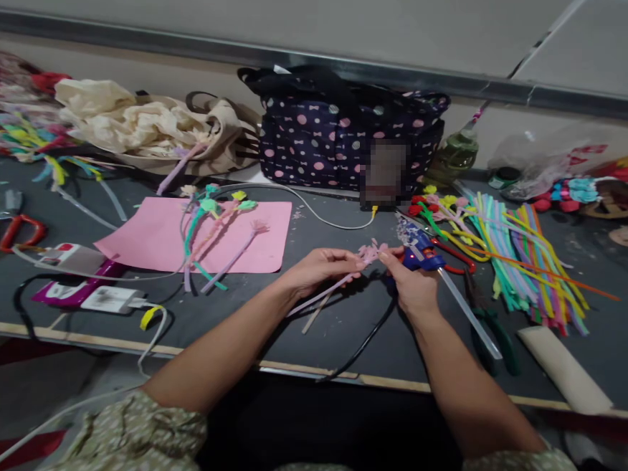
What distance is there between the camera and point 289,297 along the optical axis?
1.060 feet

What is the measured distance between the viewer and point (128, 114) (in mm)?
496

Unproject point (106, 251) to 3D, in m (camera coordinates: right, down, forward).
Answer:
(-0.325, 0.032, 0.414)

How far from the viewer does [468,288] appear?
364mm

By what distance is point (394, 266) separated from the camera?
305 mm

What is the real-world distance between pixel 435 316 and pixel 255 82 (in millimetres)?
565

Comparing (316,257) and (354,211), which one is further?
(354,211)

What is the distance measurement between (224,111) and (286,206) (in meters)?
0.269

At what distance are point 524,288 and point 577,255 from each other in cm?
24.1

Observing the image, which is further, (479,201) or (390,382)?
(479,201)

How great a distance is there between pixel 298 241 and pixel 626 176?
78.4 centimetres

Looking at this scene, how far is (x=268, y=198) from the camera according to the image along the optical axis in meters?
0.526

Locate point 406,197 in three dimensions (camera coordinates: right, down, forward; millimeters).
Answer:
(211, -114, 483)

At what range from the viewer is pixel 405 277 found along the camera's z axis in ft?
0.950

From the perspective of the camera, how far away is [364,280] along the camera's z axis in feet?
1.284

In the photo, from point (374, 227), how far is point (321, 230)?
0.111 metres

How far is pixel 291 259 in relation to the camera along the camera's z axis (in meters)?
0.425

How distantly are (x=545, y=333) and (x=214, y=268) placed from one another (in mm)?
538

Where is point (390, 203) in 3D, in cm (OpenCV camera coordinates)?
(17.0, -9.3, 47.9)

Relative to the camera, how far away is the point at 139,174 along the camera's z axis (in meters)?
0.579
